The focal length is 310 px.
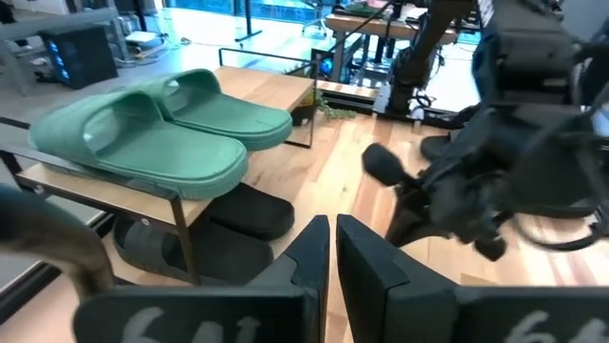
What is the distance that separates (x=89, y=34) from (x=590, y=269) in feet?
11.915

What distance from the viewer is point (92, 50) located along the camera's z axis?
9.327ft

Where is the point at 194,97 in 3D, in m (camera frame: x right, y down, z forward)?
(-0.155, -0.106, 0.427)

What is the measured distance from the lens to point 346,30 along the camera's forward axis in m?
1.983

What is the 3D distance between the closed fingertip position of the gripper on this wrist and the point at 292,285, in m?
0.052

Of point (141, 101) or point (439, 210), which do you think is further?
point (141, 101)

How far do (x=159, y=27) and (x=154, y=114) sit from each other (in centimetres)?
479.1

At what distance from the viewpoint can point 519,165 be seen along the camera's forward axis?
23.1 centimetres

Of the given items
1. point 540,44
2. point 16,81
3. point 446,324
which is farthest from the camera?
point 16,81

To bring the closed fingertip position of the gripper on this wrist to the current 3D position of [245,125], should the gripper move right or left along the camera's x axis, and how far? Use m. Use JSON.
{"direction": "left", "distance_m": 0.082}

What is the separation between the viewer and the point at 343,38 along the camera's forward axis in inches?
78.17

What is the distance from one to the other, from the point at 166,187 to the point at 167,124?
0.350 ft

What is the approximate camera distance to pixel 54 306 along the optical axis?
0.351m

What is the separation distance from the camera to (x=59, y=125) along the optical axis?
0.287 metres

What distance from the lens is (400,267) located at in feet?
0.216

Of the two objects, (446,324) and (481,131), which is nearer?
(446,324)

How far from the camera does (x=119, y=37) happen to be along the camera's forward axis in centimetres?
335.6

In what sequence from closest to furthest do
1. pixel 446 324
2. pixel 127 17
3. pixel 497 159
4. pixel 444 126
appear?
pixel 446 324 → pixel 497 159 → pixel 444 126 → pixel 127 17

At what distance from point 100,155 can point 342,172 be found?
1.323 feet

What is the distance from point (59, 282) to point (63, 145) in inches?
7.92

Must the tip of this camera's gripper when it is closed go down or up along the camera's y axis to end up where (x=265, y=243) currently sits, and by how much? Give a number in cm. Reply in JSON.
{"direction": "down", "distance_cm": 7.3}

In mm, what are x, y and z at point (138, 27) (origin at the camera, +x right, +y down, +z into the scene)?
(-2192, -1919, 3982)

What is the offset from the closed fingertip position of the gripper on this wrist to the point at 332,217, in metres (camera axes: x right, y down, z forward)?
(0.032, 0.051, 0.391)

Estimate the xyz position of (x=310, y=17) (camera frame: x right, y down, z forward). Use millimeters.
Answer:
(62, -2334, 4575)

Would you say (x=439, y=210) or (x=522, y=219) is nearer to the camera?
(x=439, y=210)

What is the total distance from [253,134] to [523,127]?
0.251 m

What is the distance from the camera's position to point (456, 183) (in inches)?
11.49
